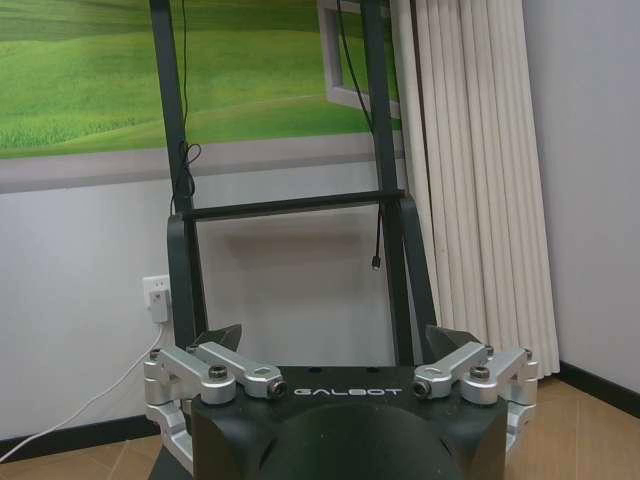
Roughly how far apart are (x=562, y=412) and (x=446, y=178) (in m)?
0.66

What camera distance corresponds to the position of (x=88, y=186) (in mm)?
1011

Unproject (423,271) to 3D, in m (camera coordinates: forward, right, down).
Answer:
(0.873, 0.242, 0.063)

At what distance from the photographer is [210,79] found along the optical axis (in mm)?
1053

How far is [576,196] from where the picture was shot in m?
1.01

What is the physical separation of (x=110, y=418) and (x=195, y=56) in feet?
3.29

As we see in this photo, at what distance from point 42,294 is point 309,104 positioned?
87.5 centimetres

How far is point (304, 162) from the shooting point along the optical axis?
1.11m

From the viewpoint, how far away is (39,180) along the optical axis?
98.9 centimetres

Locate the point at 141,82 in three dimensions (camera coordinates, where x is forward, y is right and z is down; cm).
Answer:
(102.2, -45.8, -42.4)

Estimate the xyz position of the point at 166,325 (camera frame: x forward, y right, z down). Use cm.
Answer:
(105.5, -40.3, 22.3)

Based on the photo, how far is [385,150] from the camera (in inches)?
39.53

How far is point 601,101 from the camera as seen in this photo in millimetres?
909

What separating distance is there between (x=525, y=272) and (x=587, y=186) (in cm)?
26.7

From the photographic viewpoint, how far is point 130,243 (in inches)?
40.83

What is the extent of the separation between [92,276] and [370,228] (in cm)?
77.2

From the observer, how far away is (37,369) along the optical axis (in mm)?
1010

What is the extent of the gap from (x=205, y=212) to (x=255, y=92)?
18.23 inches
